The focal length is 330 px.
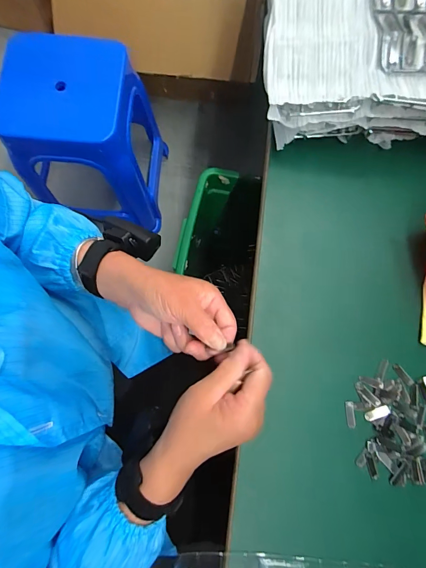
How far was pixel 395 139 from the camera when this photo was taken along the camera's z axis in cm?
42.5

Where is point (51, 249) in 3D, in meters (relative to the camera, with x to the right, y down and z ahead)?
(-0.178, -0.038, 0.362)

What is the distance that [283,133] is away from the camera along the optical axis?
0.396m

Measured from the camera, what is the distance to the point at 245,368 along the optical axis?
0.957 ft

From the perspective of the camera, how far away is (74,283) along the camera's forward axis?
383mm

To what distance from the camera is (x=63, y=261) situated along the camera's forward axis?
1.203ft

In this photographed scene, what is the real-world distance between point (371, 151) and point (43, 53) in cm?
77.2

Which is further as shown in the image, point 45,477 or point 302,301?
point 302,301

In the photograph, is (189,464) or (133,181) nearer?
(189,464)

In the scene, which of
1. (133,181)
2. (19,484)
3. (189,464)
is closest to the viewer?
(19,484)

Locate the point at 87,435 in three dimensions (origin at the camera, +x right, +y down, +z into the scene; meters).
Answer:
(-0.118, 0.142, 0.309)

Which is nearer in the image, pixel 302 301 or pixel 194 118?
pixel 302 301

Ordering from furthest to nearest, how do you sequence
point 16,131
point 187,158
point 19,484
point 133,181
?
point 187,158, point 133,181, point 16,131, point 19,484

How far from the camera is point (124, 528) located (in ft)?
0.955

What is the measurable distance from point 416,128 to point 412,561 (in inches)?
18.40

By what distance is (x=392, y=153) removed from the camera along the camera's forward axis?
0.424 metres

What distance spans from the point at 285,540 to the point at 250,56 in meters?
1.109

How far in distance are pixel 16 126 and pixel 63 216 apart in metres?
0.526

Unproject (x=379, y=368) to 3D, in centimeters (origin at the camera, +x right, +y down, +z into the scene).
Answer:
(19.3, 9.8, 38.2)

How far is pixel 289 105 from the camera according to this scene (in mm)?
372

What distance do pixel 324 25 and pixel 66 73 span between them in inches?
25.48

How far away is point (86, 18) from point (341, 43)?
0.988 meters

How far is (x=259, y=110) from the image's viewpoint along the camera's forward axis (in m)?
1.277
